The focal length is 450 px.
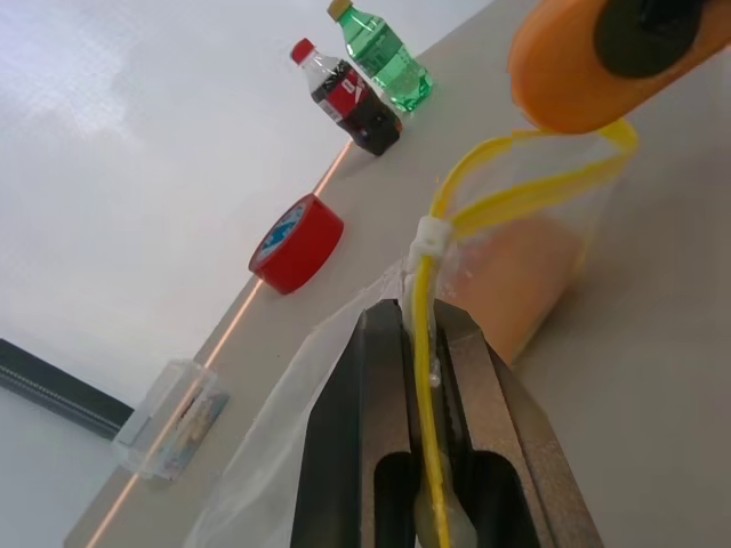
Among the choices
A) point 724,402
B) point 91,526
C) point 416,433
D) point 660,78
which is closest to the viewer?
point 416,433

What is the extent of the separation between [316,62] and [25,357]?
2.057ft

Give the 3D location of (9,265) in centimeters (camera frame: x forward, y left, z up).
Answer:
(66.6, 53.3, 1.9)

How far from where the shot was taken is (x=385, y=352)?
71 millimetres

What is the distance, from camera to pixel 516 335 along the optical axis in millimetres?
174

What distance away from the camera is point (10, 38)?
0.620 metres

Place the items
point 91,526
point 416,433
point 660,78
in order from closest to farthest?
point 416,433 < point 660,78 < point 91,526

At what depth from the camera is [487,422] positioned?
0.062 metres

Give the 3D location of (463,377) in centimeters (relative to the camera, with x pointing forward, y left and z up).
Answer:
(6.7, -1.5, -1.5)

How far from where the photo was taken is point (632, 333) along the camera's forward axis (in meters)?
0.149

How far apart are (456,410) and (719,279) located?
4.89 inches

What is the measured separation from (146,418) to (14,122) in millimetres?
512

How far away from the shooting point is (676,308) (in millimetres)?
143

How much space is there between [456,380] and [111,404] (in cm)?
81.8

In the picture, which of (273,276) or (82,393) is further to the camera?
(82,393)

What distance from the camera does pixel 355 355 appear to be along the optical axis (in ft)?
0.237

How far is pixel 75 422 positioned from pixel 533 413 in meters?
0.845

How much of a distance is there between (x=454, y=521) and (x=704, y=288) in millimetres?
128

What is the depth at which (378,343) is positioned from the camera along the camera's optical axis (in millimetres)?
73

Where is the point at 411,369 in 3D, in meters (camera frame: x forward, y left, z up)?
(0.071, -0.007, -0.015)

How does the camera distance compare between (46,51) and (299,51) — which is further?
(46,51)

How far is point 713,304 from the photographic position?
0.135 m
